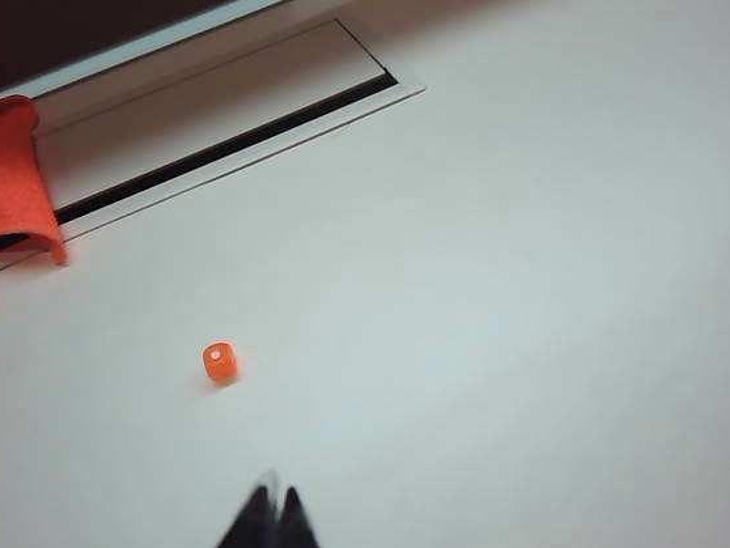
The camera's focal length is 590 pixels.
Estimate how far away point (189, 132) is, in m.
0.368
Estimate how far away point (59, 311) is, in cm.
29.7
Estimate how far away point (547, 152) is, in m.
0.311
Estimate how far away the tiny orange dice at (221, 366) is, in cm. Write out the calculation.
Real size ~ 1.7 cm
Endpoints: (214, 344), (226, 380)
Apparent size = sqrt((226 - 214)**2 + (380 - 344)**2) = 38 px
Depth = focal length * real size / apparent size = 590 * 1.7 / 38 = 26.4 cm
